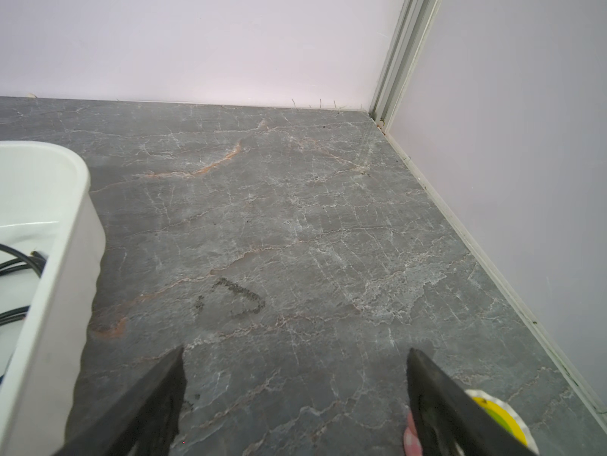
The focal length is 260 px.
Give the depth of the spot at x=215, y=426 relative to the camera. In cm, please. Answer in a sentence.
The spot at x=215, y=426 sits about 14.3 centimeters away.

How far are the spot at x=547, y=130 and the spot at x=126, y=410 from each other? In cm, please. Tell me briefly.
roughly 34.8 centimeters

What's the distance to the spot at x=248, y=325 from the camera position? In cm, please. Tell me briefly.
Estimated at 17.9 centimeters.

Along the viewing direction, how far away is the spot at x=33, y=290? In cm, please. Tell me briefly.
Approximately 16.5 centimeters.

What's the distance to the spot at x=126, y=410 from the camera position? In cm, please. Answer in a sentence.
Its depth is about 7.1 centimeters.

Quick one: depth of the spot at x=506, y=237? In cm, please. Answer in a sentence.
It's 28.0 centimeters away.

Report the depth difference of the spot at x=123, y=98 with respect to the spot at x=547, y=130. In cm, please. Tell me briefly.
by 12.3 centimeters

